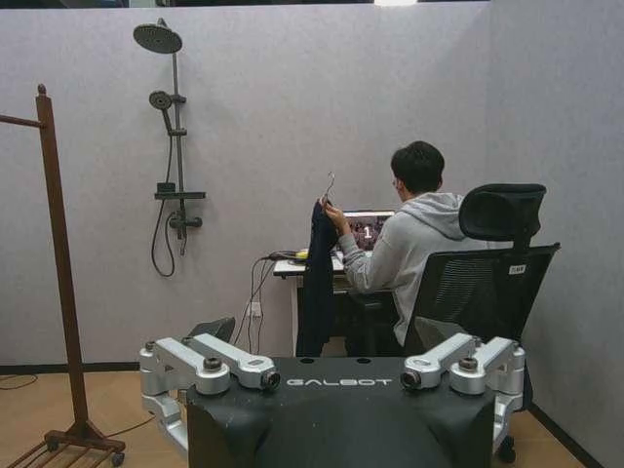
Q: Which one's nearer, the spot at [139, 28] or the spot at [211, 162]? Answer in a sentence.
A: The spot at [139, 28] is closer to the camera.
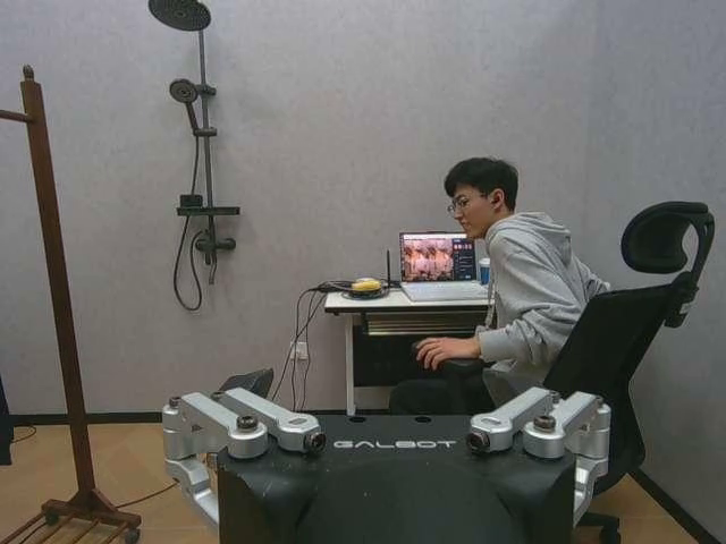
Q: Which one's nearer, the spot at [659, 169] or the spot at [336, 370]? Answer in a sentence.
A: The spot at [659, 169] is closer to the camera.
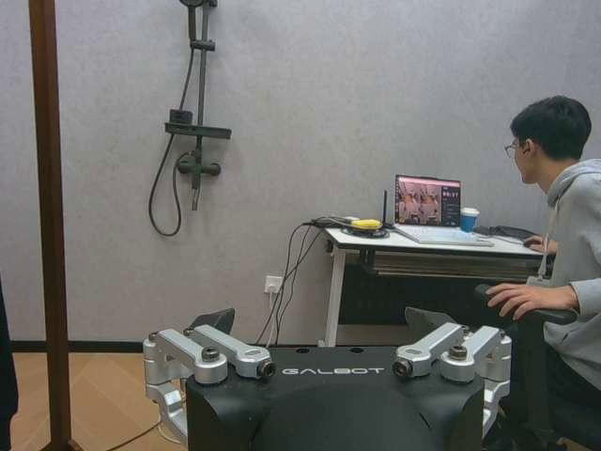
Q: Which one's nearer, the spot at [412, 97] or the spot at [562, 345]? Answer in a sentence.
A: The spot at [562, 345] is closer to the camera.
